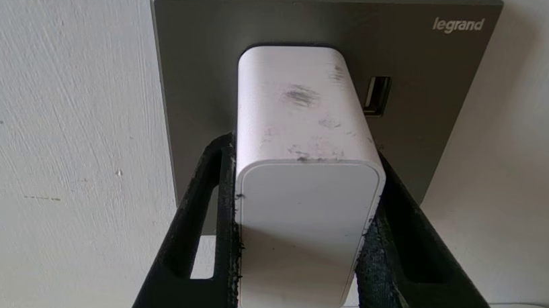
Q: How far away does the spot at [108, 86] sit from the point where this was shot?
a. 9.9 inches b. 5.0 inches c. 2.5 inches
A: b.
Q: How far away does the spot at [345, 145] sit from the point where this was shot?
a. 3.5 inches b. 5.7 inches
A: a.
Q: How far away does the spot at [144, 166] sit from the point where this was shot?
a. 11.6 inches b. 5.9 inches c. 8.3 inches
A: b.
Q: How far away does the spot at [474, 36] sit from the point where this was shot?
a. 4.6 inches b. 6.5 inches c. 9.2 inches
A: a.
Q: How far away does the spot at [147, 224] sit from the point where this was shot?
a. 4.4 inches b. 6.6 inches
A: b.
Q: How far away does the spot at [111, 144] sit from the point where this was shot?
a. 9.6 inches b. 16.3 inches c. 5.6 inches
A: c.
